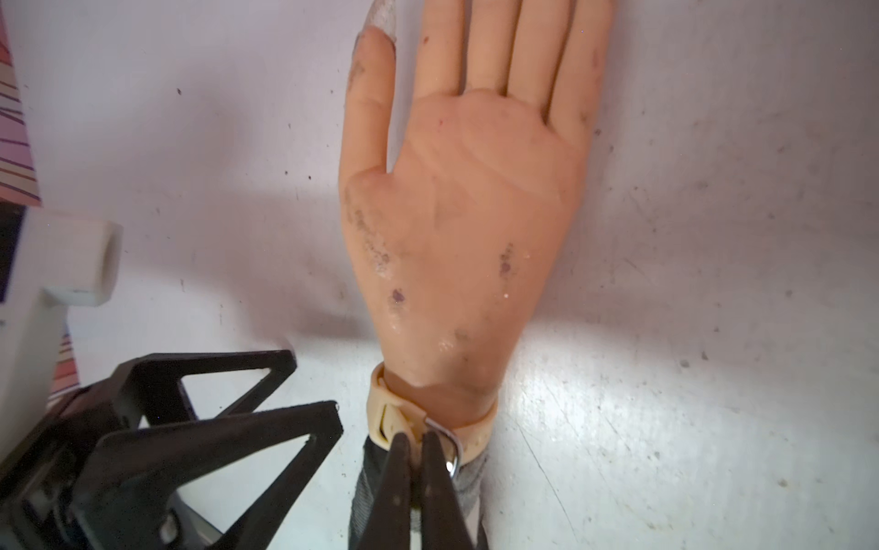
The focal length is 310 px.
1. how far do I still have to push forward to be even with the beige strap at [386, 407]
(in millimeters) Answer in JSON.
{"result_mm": 14}
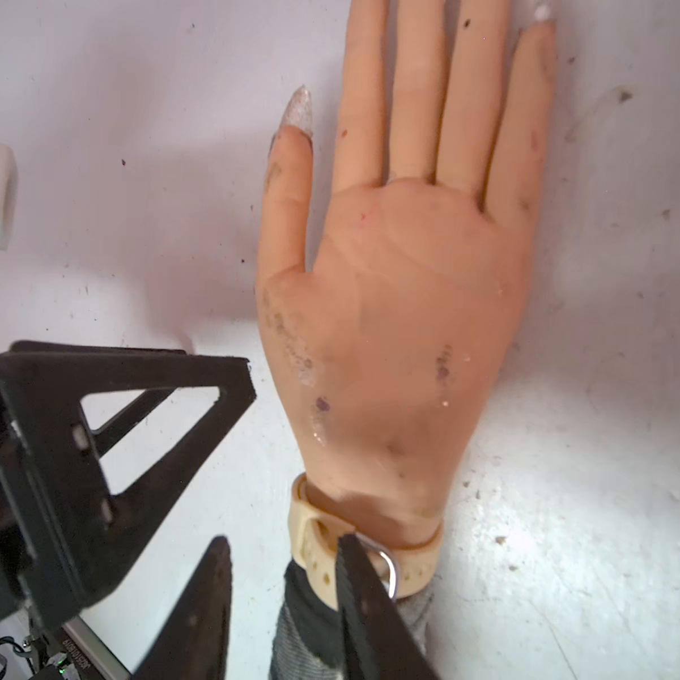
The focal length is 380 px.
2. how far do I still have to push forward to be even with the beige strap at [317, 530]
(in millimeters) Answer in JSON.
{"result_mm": 24}
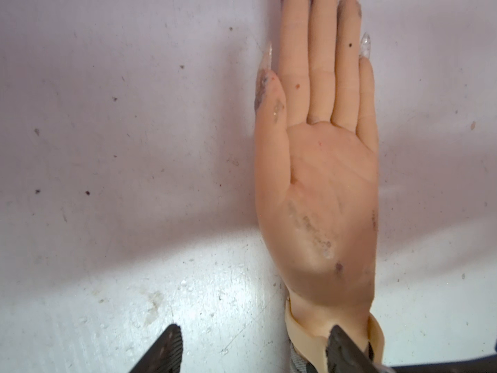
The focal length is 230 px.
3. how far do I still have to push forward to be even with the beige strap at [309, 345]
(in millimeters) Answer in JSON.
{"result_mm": 19}
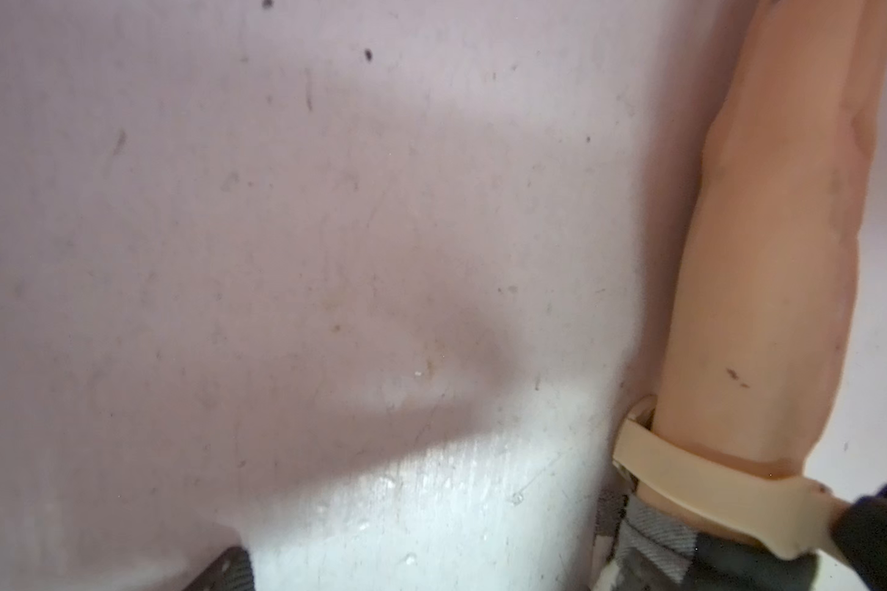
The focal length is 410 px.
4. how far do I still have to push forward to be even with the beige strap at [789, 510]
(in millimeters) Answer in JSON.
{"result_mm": 18}
